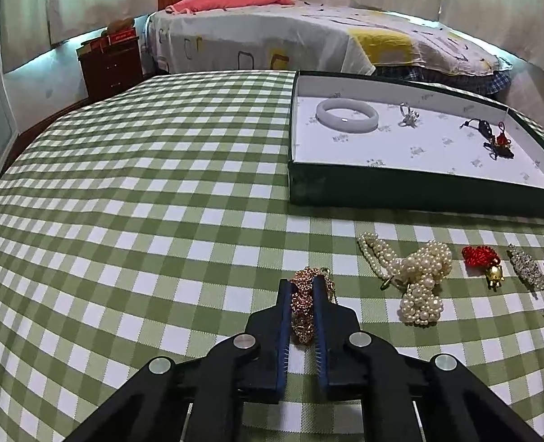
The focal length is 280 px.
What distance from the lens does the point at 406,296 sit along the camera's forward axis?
0.13m

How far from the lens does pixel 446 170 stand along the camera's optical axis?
216 millimetres

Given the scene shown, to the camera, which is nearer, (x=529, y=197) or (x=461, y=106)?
(x=529, y=197)

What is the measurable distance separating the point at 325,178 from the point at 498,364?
0.16 meters

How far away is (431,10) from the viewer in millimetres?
1180

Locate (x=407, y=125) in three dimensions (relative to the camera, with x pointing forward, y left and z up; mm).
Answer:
(275, -153, 110)

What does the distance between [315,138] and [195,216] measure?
0.443ft

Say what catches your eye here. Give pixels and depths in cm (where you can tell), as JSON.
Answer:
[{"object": "green checked tablecloth", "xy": [142, 209], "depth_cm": 19.2}, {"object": "silver ring", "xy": [408, 115]}, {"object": "red charm", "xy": [495, 139], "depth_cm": 26.3}, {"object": "white bangle", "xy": [346, 115]}, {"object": "dark green tray", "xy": [389, 196], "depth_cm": 17.4}]

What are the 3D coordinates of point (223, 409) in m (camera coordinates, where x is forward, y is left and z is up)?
(0.050, 0.012, -0.042)

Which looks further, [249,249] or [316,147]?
[316,147]

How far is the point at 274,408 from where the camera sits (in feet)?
0.34

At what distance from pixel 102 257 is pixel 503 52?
1973 millimetres

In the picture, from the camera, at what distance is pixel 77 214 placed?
7.50 inches

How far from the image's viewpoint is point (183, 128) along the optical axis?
0.28 m

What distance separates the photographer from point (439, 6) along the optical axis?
1.15 meters

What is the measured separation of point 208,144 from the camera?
0.25 m

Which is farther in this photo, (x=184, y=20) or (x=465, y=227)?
(x=184, y=20)

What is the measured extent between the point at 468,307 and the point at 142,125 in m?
0.36
